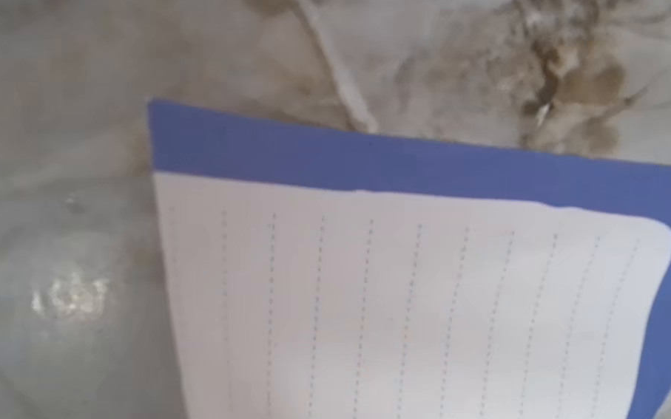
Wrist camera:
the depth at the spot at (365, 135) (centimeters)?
Looks like 8.7 centimeters.
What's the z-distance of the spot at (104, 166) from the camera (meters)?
0.082 meters from the camera.
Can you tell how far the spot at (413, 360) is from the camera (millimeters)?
Looks like 97 millimeters.
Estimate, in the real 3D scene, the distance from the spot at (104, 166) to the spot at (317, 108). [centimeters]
Somewhere around 3.6 centimeters.
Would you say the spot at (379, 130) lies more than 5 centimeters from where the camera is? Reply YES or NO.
YES.
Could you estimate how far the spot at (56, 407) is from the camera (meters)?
Approximately 0.091 meters.
